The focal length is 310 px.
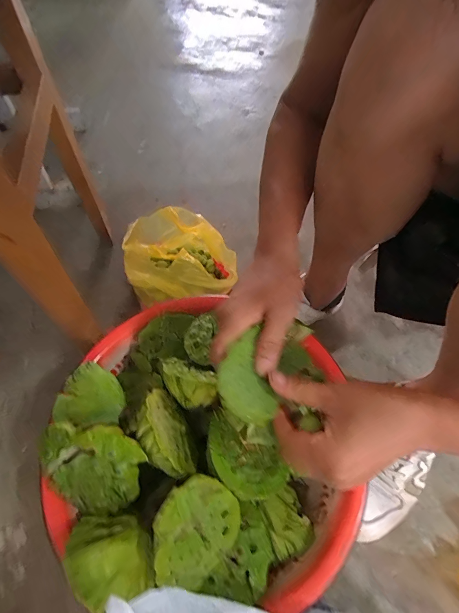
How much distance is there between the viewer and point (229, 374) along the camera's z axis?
263 millimetres

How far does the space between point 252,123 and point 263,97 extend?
0.151 meters

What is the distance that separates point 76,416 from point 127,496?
97 millimetres

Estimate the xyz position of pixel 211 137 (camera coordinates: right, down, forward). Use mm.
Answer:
(-49, -448, 834)

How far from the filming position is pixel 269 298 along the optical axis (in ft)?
0.907

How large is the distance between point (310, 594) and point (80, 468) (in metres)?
0.241

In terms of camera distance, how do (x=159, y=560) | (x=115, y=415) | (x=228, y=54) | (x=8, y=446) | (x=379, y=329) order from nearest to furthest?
(x=159, y=560)
(x=115, y=415)
(x=8, y=446)
(x=379, y=329)
(x=228, y=54)

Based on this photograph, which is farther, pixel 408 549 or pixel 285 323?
pixel 408 549

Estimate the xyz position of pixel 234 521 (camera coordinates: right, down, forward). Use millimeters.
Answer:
(5, 209, 306)

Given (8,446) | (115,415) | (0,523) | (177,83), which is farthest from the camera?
(177,83)

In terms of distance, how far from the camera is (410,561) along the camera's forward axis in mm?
393

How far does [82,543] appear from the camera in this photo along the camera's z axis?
0.903ft

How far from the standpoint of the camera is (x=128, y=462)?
29.5 centimetres

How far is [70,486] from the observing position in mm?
307

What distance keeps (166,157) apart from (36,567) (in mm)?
782

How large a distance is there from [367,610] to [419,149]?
49.0 centimetres

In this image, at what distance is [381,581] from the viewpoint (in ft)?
1.235

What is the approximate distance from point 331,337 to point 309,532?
29.8cm

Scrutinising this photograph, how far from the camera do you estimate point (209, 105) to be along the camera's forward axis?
0.909 m

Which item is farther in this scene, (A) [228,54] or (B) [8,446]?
(A) [228,54]

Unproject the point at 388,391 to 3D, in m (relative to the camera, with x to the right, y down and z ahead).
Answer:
(0.119, 0.063, 0.234)

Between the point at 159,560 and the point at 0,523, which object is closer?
the point at 159,560

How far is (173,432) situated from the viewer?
0.325m
